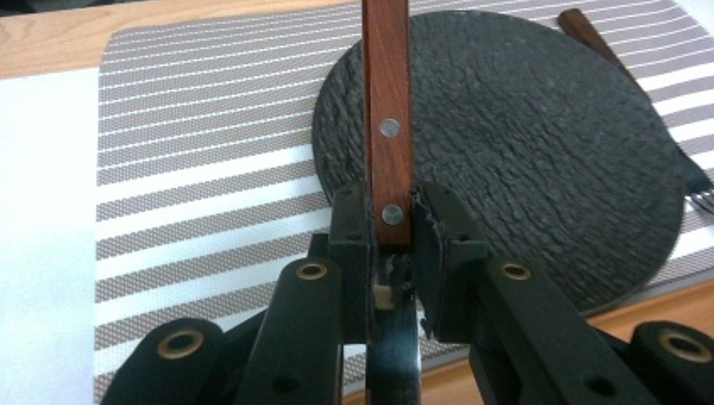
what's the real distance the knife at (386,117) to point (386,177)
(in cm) 1.6 cm
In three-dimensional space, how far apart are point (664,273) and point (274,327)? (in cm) 22.8 cm
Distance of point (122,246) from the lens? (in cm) 19.3 cm
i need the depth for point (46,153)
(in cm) 21.6 cm
